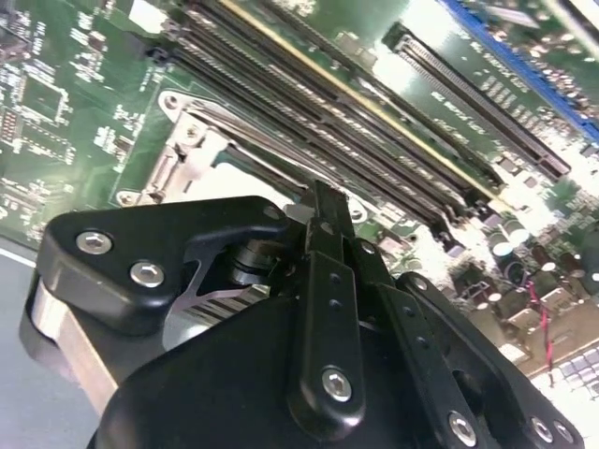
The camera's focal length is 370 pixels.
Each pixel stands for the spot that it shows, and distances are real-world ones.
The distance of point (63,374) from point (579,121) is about 18.1cm.
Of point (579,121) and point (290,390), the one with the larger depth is point (579,121).
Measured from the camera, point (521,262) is 18.0cm away.
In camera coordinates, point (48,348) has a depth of 7.6cm.
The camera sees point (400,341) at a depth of 8.1cm.
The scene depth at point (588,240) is 18.0cm.
